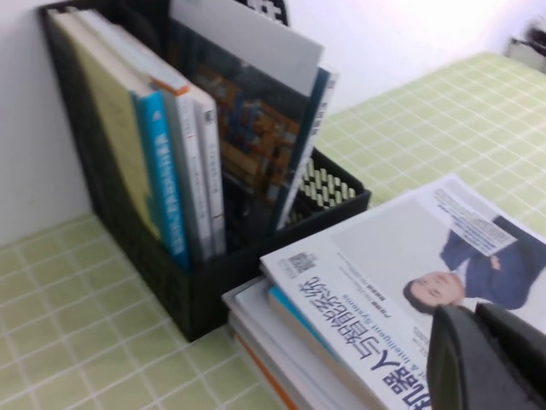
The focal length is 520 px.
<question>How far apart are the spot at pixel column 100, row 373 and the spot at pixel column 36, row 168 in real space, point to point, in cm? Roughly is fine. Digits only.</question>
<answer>26</answer>
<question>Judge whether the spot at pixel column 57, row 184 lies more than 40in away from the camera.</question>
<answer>no</answer>
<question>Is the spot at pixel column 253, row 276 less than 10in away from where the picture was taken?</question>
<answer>no</answer>
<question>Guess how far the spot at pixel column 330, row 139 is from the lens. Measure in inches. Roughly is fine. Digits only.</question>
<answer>34</answer>
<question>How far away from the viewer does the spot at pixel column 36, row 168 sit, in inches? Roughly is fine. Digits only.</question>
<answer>24</answer>
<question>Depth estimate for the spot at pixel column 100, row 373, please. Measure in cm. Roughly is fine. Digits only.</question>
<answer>52</answer>
